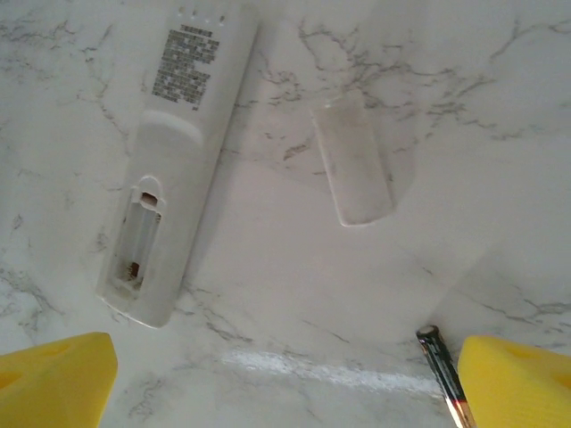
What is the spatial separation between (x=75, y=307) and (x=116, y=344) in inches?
1.68

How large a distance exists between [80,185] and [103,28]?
10.1 cm

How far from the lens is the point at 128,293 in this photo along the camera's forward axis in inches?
7.78

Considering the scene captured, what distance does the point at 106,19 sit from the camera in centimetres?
21.8

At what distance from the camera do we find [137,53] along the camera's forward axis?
21.1cm

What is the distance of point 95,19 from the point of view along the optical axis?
22.1cm

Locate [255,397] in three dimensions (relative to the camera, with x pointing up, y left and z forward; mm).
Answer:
(-101, 17, 196)

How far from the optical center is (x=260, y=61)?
18.2cm

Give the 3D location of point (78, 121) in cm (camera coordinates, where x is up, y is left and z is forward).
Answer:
(6.3, 13.8, 23.2)

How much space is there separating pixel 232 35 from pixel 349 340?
0.525ft

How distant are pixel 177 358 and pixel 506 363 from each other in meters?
0.19

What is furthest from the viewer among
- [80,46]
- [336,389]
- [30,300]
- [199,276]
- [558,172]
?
[30,300]

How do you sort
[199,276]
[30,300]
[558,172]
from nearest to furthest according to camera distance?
[558,172] → [199,276] → [30,300]

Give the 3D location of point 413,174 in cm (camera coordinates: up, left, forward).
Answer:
(1.9, -5.8, 15.9)

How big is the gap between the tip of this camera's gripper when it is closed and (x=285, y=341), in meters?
0.10

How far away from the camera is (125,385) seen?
23.1 centimetres

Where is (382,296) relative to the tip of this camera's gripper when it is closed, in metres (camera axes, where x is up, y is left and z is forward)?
(-0.002, -0.046, 0.074)

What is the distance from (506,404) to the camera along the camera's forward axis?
0.07 m

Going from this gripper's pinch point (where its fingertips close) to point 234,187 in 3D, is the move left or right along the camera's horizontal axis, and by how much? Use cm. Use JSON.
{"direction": "left", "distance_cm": 2.9}

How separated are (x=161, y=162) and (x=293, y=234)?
0.08 meters

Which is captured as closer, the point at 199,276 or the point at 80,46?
the point at 199,276

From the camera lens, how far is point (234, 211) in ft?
0.63

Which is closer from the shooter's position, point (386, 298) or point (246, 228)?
point (386, 298)

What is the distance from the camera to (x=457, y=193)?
0.501 ft

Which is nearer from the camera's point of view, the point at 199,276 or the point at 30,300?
the point at 199,276

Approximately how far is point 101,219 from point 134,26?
0.12 meters

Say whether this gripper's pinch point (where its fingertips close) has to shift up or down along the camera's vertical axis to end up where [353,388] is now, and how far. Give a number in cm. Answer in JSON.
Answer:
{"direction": "down", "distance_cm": 5.0}
